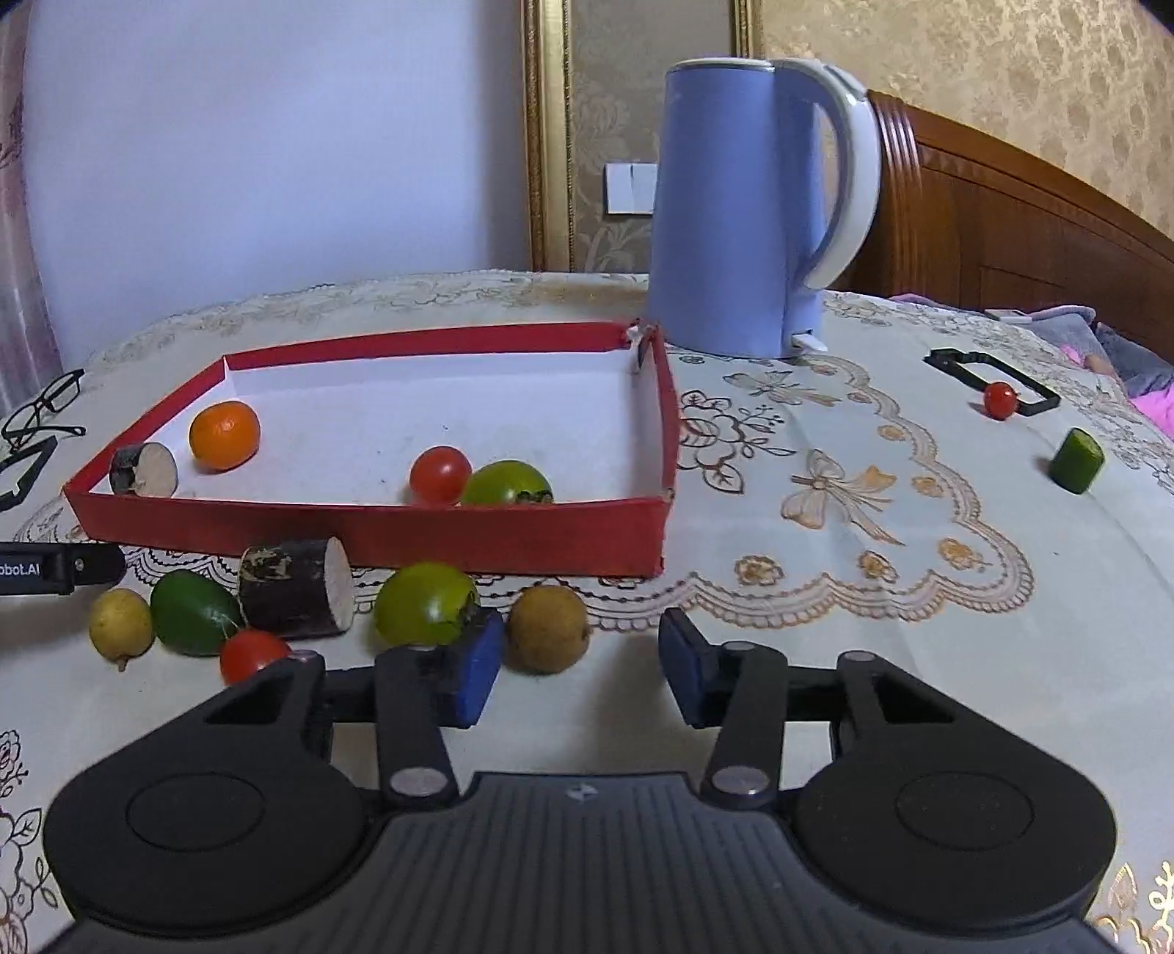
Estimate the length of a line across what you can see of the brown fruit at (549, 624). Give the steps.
Real size ≈ 2.7 cm
Opposite edges: (549, 585), (549, 675)
Size in the image = 675 - 585 = 90 px
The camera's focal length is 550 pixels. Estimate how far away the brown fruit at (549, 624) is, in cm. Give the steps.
Depth = focal length × real size / size in the image = 550 × 2.7 / 90 = 16.5 cm
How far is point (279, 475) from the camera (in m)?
0.26
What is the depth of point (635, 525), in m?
0.18
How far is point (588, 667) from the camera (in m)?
0.17
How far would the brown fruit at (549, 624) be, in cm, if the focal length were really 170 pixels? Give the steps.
Depth = focal length × real size / size in the image = 170 × 2.7 / 90 = 5.1 cm
